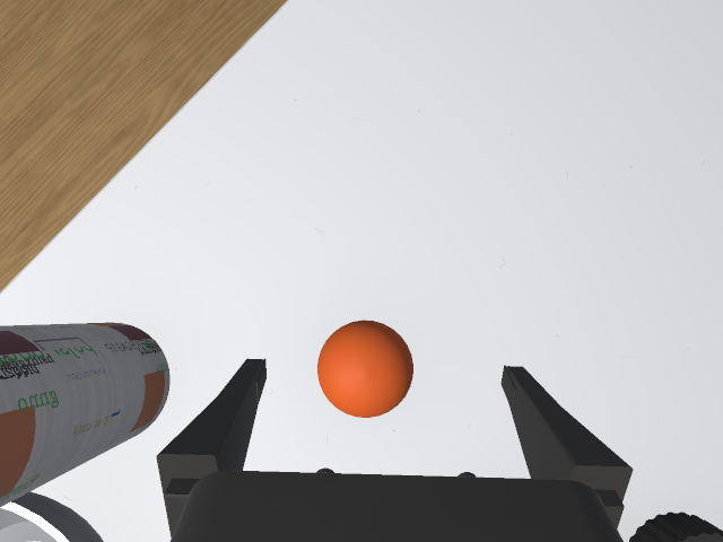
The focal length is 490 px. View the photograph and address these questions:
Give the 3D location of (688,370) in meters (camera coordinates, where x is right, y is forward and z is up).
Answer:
(0.148, 0.224, -0.045)

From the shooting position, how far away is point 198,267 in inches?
9.08

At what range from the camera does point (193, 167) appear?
23.5 centimetres

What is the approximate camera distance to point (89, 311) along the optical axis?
9.02 inches

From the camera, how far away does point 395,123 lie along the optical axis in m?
0.236

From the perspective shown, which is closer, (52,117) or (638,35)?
(638,35)

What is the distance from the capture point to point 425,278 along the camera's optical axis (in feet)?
0.752

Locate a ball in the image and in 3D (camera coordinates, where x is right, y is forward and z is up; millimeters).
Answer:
(365, 368), at (1, 186, -37)

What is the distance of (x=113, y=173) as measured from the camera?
104.0 centimetres

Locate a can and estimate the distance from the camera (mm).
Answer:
(72, 396), 149 mm

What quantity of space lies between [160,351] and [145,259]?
44mm

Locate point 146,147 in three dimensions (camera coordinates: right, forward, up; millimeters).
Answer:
(-103, 236, 59)

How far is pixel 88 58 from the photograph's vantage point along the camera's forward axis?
1063 millimetres

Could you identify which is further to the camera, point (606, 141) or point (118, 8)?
point (118, 8)

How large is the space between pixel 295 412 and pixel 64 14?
3.993 ft

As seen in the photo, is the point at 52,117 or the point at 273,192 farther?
the point at 52,117

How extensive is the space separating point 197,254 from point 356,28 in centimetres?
13.3

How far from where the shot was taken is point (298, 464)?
0.222 metres

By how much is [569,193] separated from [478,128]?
0.173ft
